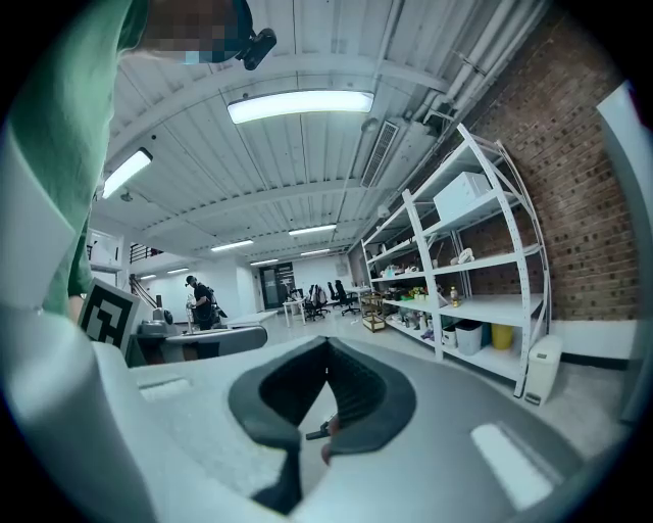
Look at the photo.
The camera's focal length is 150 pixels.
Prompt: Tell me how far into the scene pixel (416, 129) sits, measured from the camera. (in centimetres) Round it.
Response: Close to 126 cm.

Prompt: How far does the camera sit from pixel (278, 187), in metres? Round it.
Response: Around 2.44 m.

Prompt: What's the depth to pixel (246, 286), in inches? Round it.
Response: Its depth is about 185 in.

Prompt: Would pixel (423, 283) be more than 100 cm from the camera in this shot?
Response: yep

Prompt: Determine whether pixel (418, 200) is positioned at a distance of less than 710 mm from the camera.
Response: nope

